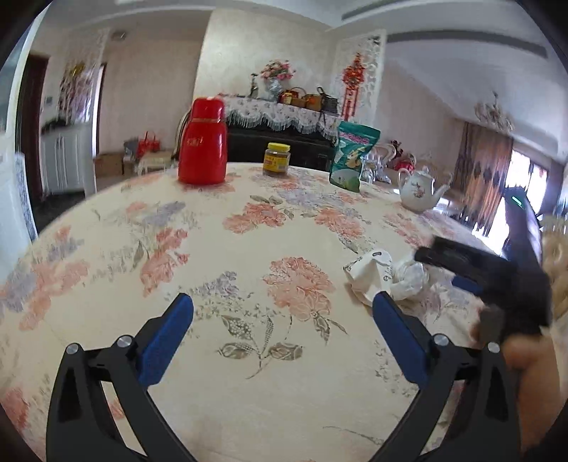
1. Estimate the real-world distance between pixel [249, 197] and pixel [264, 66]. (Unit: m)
2.534 m.
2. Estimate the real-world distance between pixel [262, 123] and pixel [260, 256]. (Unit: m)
2.259 m.
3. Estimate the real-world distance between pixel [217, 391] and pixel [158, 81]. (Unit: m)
4.149 m.
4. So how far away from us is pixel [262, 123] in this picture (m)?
2.186 m.
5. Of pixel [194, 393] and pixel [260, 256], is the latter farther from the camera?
Yes.
